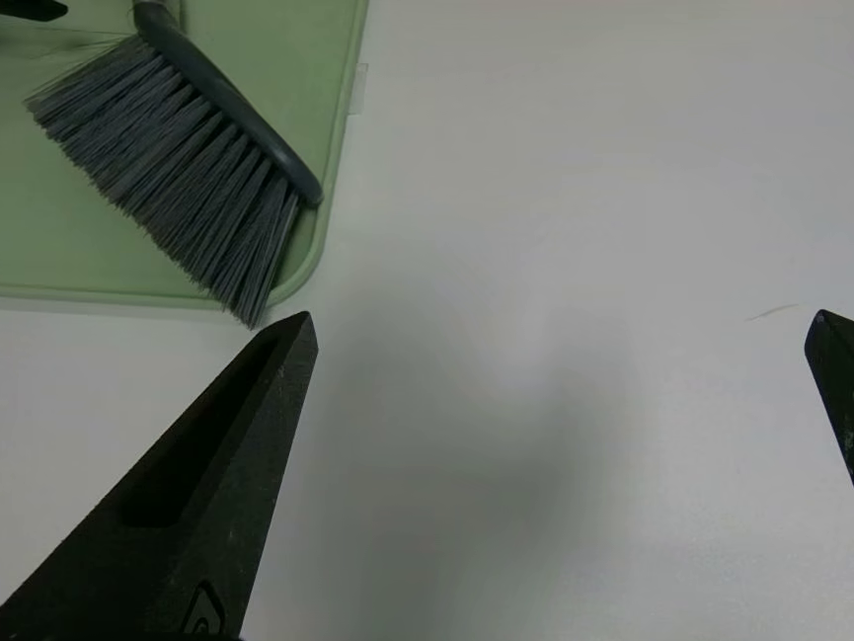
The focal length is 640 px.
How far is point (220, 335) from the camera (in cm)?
28.3
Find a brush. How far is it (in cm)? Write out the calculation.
Location: (145, 115)
Endpoints: (133, 218), (254, 108)
Apparent size = √((254 - 133)² + (218 - 108)²) = 164 px
True size ≈ 6.4 cm
Distance from the camera = focal length · true size / apparent size = 640 · 6.4 / 164 = 25.0 cm
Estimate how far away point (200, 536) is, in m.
0.072
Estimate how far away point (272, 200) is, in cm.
26.0
